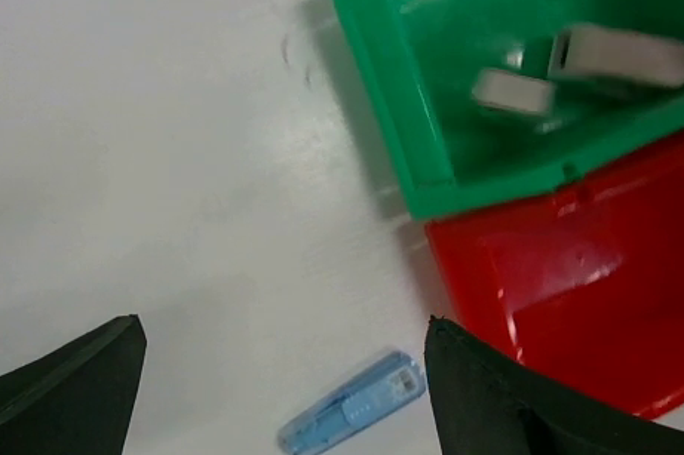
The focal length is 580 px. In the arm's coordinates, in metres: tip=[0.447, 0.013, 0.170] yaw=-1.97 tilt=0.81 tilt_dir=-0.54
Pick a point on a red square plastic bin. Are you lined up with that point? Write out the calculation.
Red square plastic bin: at (623, 282)
Going straight down, the gripper lands at: (246, 274)
Offset right in the image ~ 0.226 m
Offset up in the image ~ -0.011 m
Image right, in the arm's axes = (cos(yaw), sin(yaw)) = (cos(-1.97), sin(-1.97)) = (-0.389, -0.921)
Image up, in the arm's axes = (-sin(yaw), cos(yaw)) = (0.921, -0.389)
Move = offset right * image right + offset up * image up = 0.226 * (-0.389, -0.921) + (-0.011) * (0.921, -0.389) = (-0.098, -0.204) m
New position = tip + move = (0.447, 0.013) + (-0.098, -0.204) = (0.349, -0.191) m
Distance to move = sqrt((-0.098)**2 + (-0.204)**2) = 0.226 m
Lined up (within 0.02 m)? 0.226 >= 0.02, so no
